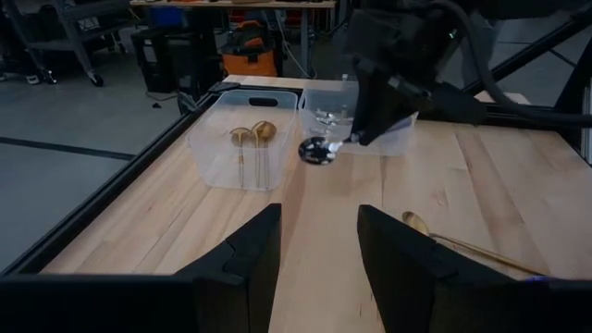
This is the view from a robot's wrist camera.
Prompt: Exercise: find the lateral displacement from the fingertips to the gold spoon @ (x=463, y=242).
Response: Right by 19.4cm.

Prompt: The gold spoon @ (x=463, y=242): does the gripper go up or down in its camera picture to point straight at it?
Response: Down.

Prompt: Need depth of the gold spoon @ (x=463, y=242) from the camera.
Response: 36.8cm.

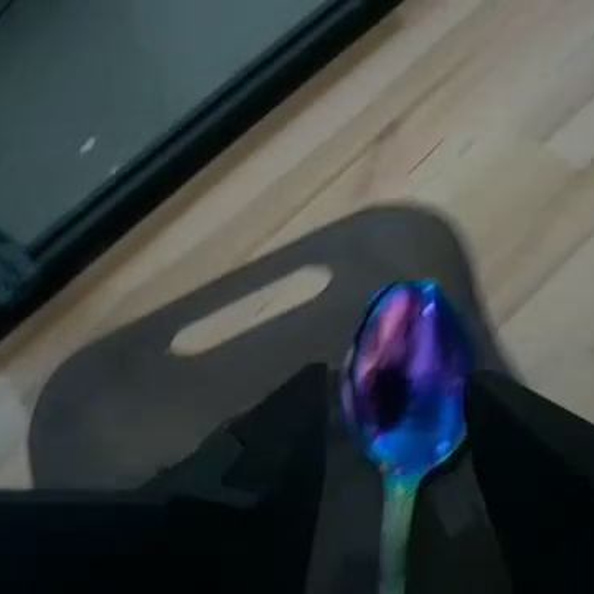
Prompt: Exercise: find the lateral displacement from the fingertips to the dark tray @ (x=155, y=388).
Response: Left by 10.2cm.

Prompt: Need depth of the dark tray @ (x=155, y=388) from the camera.
Response: 24.2cm.

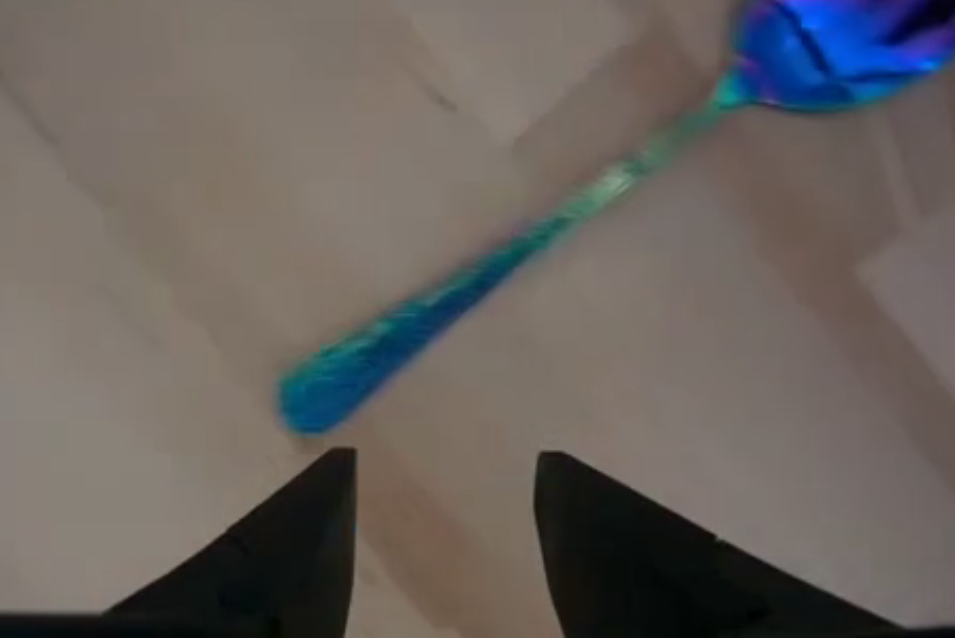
Prompt: Exercise: find the lateral displacement from the fingertips to the teal handle @ (x=565, y=212).
Response: Right by 3.2cm.

Prompt: Need depth of the teal handle @ (x=565, y=212) from the camera.
Response: 17.3cm.

